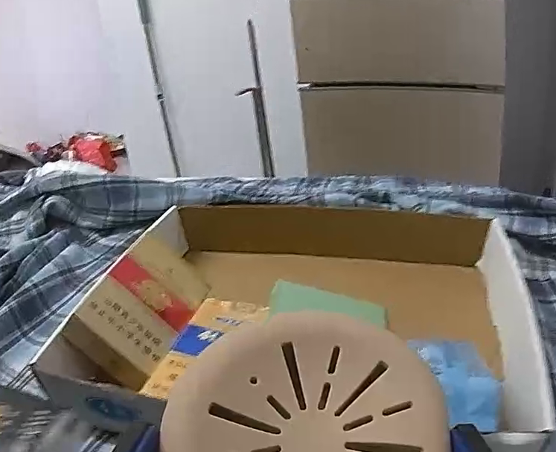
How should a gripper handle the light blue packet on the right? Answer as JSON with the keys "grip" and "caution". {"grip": "close gently on its sides and lift straight up", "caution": "avoid squeezing hard, as the wrapping looks soft and could tear"}
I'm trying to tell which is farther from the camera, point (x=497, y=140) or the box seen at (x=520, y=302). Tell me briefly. Point (x=497, y=140).
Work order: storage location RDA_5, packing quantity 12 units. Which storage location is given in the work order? RDA_5
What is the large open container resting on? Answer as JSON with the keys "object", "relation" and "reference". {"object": "large open box", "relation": "on", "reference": "plaid cloth"}
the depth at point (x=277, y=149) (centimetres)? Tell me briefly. It's about 164.9 centimetres away.
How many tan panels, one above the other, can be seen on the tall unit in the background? Two
